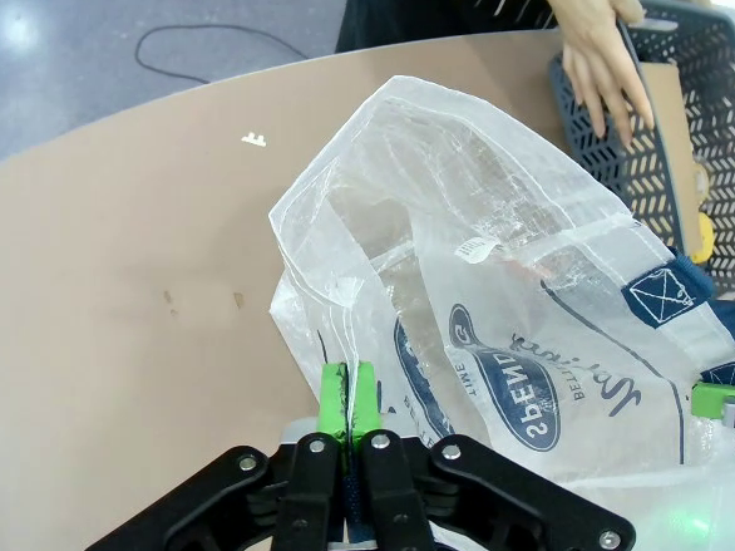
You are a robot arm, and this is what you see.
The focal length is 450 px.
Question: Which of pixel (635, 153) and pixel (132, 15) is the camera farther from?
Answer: pixel (132, 15)

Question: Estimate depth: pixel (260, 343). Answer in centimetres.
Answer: 36.3 cm

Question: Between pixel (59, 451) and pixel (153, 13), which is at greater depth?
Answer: pixel (153, 13)

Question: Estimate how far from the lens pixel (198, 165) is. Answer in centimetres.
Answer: 36.1 cm

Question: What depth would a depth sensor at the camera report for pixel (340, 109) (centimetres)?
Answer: 38.9 cm

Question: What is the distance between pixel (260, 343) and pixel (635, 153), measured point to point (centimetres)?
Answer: 36.1 cm

